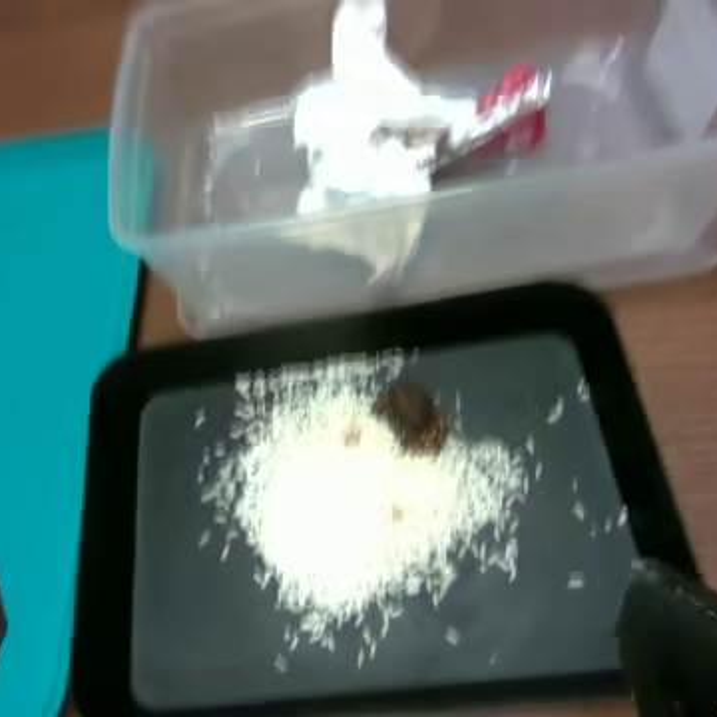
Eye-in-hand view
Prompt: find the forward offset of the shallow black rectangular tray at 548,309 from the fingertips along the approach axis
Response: 252 millimeters

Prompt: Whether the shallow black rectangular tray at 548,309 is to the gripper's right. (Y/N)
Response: Y

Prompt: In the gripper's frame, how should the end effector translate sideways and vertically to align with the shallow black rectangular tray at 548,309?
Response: right 127 millimeters, then down 49 millimeters

